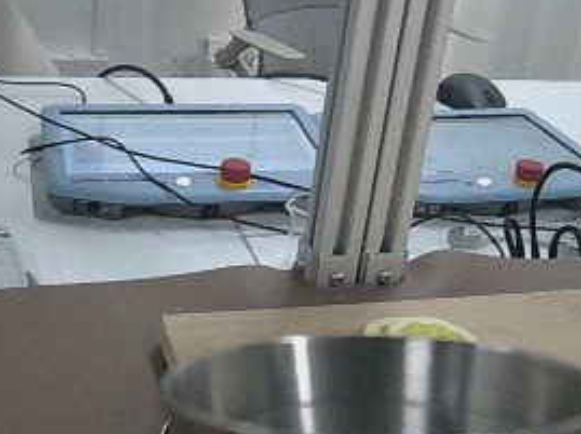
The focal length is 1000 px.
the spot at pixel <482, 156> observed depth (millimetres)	1116
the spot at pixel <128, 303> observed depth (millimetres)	606
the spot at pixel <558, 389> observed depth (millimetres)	229
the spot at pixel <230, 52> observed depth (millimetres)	2044
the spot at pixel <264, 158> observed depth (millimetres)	1024
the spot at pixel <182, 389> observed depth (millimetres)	205
